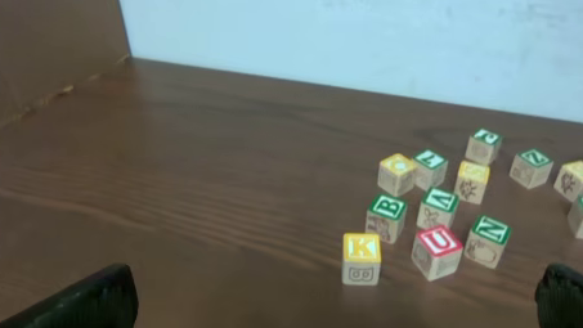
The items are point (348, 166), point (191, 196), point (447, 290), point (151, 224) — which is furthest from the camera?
point (348, 166)

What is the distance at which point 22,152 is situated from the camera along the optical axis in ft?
1.715

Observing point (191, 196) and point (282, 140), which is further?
point (282, 140)

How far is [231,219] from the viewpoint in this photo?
419mm

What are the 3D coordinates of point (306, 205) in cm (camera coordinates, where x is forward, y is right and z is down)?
(43.1, 1.7, 4.2)

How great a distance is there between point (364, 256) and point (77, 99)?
0.496m

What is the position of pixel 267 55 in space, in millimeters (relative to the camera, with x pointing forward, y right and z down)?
(664, -37, -172)

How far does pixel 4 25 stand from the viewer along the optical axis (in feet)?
1.786

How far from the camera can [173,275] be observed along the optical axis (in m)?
0.366

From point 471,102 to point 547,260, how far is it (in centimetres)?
29.5

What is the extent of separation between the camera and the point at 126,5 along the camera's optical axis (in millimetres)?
699

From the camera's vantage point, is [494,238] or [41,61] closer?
[494,238]

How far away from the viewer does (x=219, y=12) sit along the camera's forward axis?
649 mm

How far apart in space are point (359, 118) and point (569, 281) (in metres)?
0.499

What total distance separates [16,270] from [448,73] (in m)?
0.546

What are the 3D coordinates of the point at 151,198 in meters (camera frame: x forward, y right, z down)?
(0.448, -0.143, 0.035)

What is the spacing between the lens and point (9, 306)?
1.146 ft

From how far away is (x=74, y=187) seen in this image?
1.529ft

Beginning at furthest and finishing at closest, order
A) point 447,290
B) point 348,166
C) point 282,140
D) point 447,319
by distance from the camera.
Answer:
1. point 282,140
2. point 348,166
3. point 447,290
4. point 447,319

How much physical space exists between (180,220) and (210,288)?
0.297 ft

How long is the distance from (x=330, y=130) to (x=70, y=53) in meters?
0.406

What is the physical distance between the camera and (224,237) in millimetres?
401

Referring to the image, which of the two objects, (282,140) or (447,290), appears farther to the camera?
(282,140)
